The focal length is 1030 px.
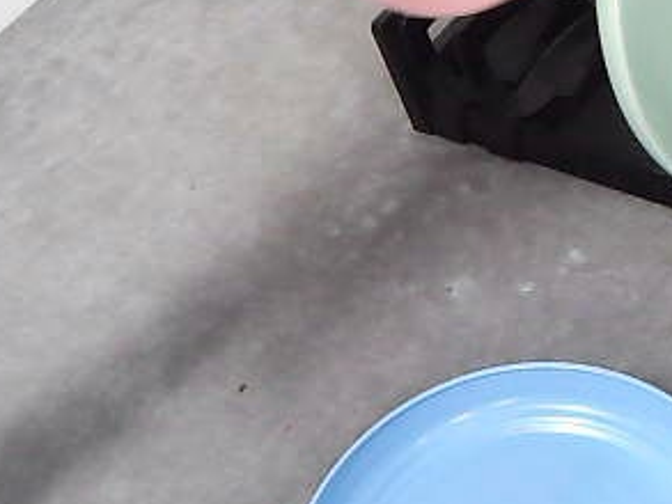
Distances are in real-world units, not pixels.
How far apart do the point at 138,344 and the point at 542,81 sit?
27.6 cm

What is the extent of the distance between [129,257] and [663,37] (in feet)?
1.196

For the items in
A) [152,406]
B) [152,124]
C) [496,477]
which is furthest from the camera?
[152,124]

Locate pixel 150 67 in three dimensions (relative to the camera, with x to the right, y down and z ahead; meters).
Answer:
(-0.139, -0.138, 0.802)

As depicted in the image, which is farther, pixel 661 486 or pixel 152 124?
pixel 152 124

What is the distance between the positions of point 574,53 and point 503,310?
168 mm

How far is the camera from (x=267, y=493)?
0.501 metres

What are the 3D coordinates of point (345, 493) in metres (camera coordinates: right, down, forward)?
(0.004, 0.109, 0.459)

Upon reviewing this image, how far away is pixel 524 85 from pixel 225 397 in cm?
24.0

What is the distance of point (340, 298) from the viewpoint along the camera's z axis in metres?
0.569

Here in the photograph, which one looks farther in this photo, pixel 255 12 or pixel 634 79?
pixel 255 12

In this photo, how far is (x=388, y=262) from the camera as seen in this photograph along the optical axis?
573mm

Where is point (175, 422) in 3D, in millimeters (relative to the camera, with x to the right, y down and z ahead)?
(-86, 92, 556)

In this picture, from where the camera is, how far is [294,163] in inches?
26.01

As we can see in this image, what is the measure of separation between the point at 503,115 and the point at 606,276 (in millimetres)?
119

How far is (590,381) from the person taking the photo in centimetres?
44.6

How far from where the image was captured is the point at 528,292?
52.1cm

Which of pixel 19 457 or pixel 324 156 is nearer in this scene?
pixel 19 457

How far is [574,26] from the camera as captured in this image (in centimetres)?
60.2

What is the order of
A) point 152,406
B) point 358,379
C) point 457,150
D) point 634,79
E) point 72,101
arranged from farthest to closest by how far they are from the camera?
1. point 72,101
2. point 457,150
3. point 152,406
4. point 358,379
5. point 634,79

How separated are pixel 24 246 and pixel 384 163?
0.259 metres

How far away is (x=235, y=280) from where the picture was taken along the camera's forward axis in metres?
0.612

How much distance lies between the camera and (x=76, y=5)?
912 mm
